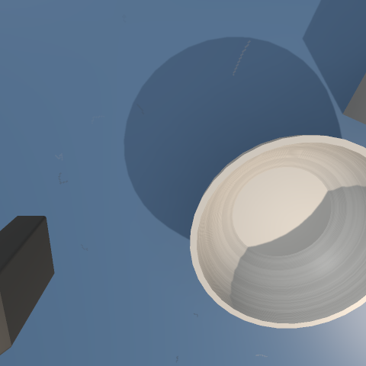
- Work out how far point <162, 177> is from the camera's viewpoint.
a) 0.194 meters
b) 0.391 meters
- a
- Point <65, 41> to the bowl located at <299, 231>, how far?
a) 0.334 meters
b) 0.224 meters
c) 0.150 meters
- c
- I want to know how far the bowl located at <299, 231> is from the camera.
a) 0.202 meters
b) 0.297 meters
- a
